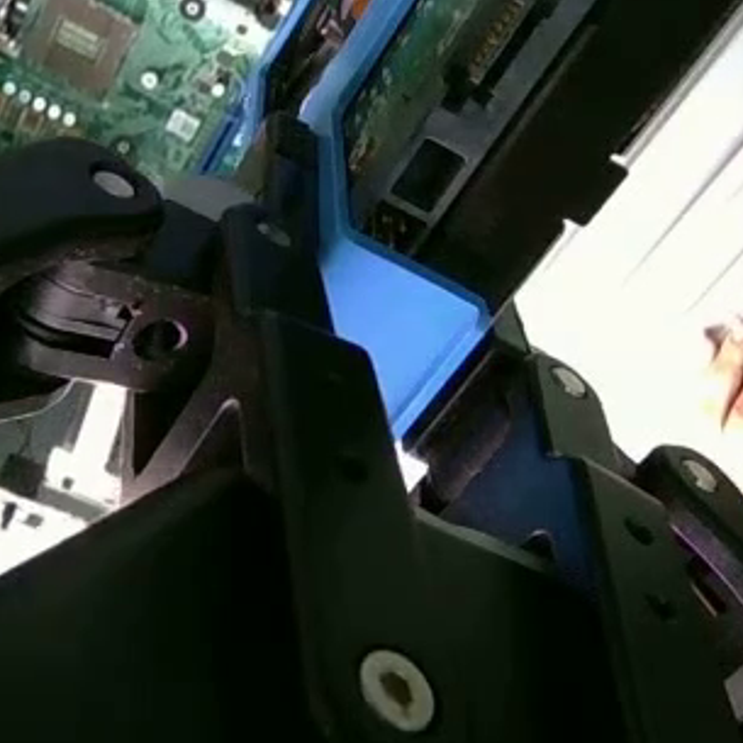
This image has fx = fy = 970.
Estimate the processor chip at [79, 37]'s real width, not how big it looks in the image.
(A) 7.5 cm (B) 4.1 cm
(B)
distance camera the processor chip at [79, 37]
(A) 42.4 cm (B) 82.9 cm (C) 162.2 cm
(A)
